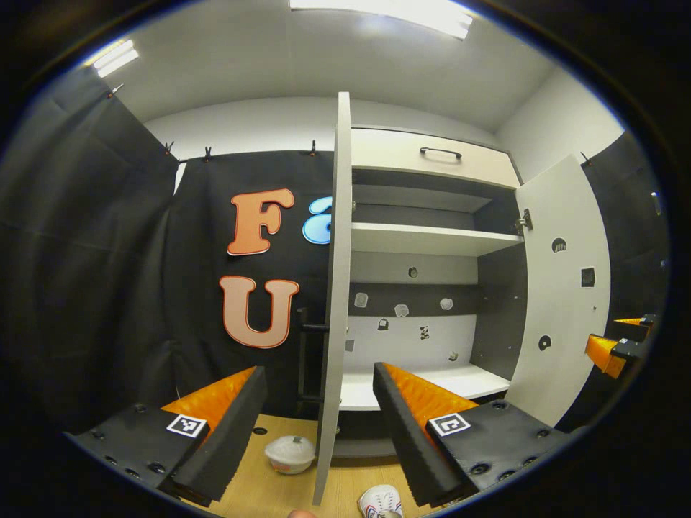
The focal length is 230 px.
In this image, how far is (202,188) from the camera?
0.902m

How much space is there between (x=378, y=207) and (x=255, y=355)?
0.802 metres

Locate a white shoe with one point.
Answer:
(381, 499)

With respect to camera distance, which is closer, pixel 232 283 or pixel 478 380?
pixel 478 380

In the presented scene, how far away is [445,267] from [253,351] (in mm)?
820

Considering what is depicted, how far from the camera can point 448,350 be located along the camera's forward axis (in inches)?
27.76

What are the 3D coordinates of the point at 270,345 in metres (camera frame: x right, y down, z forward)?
(-0.294, 0.398, 0.830)

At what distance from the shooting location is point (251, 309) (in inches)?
32.95

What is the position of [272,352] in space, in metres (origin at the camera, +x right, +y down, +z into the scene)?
(-0.285, 0.433, 0.825)

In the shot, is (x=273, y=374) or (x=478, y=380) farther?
(x=273, y=374)

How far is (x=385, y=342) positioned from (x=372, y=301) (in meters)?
0.161

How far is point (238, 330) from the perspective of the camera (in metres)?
0.818

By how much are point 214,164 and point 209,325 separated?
35.13 inches

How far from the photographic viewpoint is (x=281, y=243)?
2.915 ft

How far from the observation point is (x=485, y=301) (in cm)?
67.6

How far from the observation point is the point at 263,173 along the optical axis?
3.126 ft

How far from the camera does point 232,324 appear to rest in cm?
81.7

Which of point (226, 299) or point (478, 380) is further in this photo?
point (226, 299)
